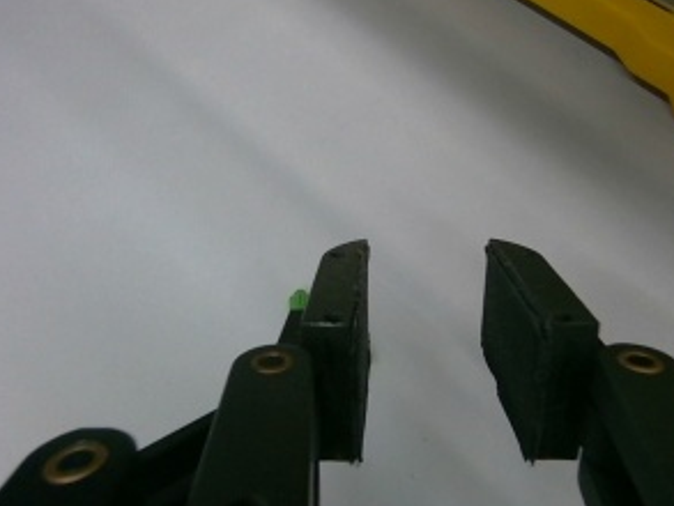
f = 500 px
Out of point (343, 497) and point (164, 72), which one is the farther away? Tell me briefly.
Point (164, 72) is further.

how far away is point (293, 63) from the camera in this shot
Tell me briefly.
Approximately 7.6 inches.

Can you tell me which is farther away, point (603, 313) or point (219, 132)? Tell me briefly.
Point (219, 132) sits farther back.

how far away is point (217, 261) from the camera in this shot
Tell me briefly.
Roughly 6.4 inches from the viewpoint.

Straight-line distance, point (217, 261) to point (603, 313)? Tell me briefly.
roughly 4.7 inches

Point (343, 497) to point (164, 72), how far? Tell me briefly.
6.4 inches

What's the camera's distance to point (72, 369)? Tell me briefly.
Close to 6.0 inches.

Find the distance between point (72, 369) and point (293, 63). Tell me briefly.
roughly 5.1 inches

